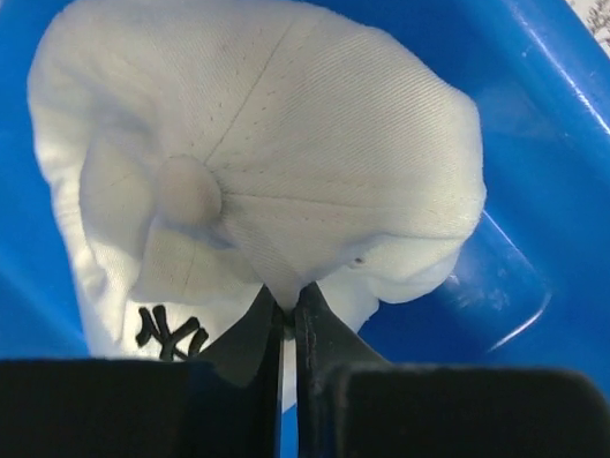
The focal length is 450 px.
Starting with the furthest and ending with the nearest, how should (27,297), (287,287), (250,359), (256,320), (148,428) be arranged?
1. (27,297)
2. (287,287)
3. (256,320)
4. (250,359)
5. (148,428)

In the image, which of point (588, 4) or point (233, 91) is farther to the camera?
point (588, 4)

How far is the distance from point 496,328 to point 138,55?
0.733ft

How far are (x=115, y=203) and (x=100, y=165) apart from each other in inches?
0.55

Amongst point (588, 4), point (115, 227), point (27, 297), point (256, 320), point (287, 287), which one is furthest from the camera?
point (27, 297)

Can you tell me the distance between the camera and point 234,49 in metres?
0.131

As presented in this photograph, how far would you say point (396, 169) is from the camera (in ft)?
0.421

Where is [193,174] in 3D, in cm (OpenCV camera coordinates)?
(-3.2, -1.6, 12.9)

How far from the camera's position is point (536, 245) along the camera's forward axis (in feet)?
0.784

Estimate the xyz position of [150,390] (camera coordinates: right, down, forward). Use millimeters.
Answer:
(-11, 12, 33)

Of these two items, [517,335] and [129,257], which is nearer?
[129,257]

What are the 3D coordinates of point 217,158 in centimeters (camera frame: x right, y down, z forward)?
(-2.5, -2.0, 13.0)

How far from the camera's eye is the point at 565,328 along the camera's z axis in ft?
0.770

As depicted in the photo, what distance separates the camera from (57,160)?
0.529 feet

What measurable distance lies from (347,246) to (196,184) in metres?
0.046

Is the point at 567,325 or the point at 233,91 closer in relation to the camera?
the point at 233,91

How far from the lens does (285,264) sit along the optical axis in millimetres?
127

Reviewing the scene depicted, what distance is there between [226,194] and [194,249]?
0.023 meters

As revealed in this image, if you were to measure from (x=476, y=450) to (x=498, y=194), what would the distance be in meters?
0.222

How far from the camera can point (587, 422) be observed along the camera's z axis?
3.2 cm

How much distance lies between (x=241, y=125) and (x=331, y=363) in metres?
0.077

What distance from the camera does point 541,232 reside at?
0.228m

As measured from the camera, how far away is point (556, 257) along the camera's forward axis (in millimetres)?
232
